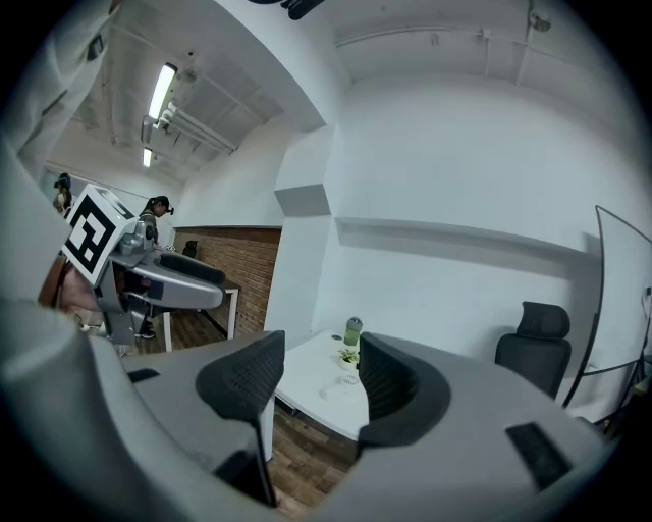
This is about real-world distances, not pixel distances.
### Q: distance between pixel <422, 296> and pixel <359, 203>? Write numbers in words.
sixty-five centimetres

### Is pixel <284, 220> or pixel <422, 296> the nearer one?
pixel <422, 296>

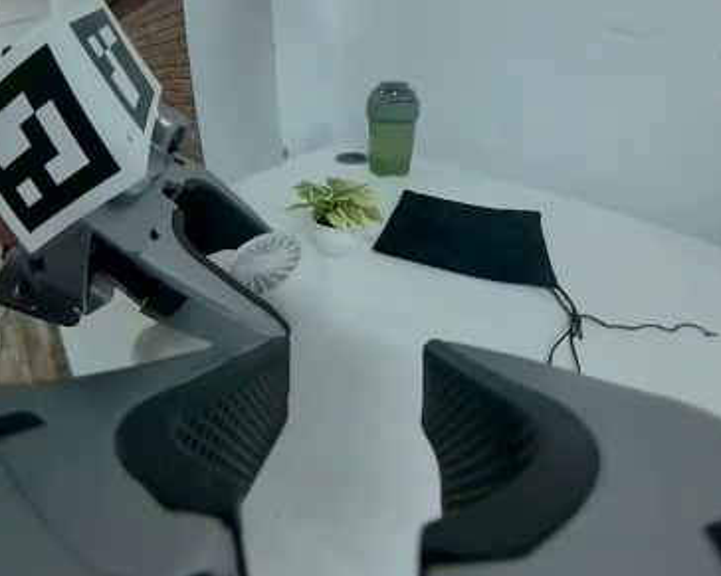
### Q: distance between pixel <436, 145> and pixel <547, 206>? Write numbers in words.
twenty-seven centimetres

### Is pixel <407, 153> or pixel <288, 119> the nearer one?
pixel <407, 153>

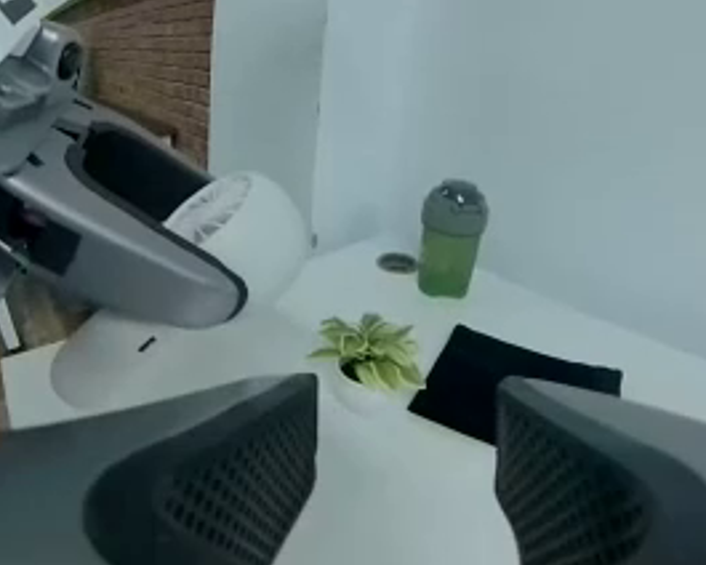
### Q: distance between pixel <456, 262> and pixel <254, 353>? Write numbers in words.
twenty-seven centimetres

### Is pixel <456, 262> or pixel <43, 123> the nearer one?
pixel <43, 123>

